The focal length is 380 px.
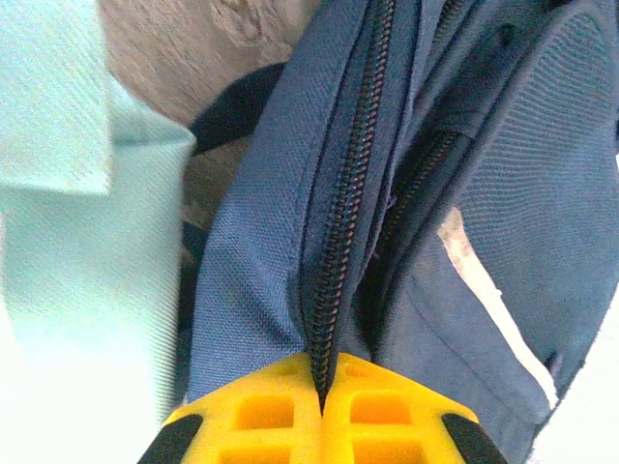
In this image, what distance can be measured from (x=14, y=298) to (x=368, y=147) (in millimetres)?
115

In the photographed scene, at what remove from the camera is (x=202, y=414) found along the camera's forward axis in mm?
64

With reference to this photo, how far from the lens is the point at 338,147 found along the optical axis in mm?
89

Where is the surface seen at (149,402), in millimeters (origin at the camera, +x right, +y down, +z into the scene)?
(-57, 62, 137)

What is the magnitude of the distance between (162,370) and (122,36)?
0.369 ft

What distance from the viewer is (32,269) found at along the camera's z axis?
116 mm

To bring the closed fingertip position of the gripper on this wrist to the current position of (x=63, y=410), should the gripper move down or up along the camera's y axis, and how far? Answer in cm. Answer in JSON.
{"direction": "down", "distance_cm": 2.8}

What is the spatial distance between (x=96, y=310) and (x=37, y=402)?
38 millimetres

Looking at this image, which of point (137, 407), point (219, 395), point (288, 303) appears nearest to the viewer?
point (219, 395)

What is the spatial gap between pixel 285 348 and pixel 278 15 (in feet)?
0.407

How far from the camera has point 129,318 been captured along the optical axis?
129 mm

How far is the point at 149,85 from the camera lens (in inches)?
4.98

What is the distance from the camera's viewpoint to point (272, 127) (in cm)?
10.1

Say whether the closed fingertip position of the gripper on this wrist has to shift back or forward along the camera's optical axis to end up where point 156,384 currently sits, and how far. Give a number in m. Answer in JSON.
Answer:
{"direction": "forward", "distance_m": 0.042}

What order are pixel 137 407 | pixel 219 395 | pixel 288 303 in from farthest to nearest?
pixel 137 407 > pixel 288 303 > pixel 219 395

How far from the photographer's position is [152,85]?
127 mm

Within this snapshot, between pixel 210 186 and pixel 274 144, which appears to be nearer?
pixel 274 144

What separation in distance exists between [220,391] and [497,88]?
126 mm

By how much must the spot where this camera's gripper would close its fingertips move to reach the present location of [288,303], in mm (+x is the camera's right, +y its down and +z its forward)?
(-7, -16, 6)

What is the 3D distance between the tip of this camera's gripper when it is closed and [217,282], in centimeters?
3.9

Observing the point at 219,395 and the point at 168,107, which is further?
the point at 168,107

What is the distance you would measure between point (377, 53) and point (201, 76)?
75mm

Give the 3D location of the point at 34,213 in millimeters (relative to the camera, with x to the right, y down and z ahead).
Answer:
(-82, -6, 113)

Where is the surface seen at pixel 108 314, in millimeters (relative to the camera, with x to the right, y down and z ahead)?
(-66, 28, 126)

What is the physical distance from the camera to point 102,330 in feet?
0.416

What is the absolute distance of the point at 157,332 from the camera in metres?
0.132

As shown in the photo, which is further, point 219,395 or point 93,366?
point 93,366
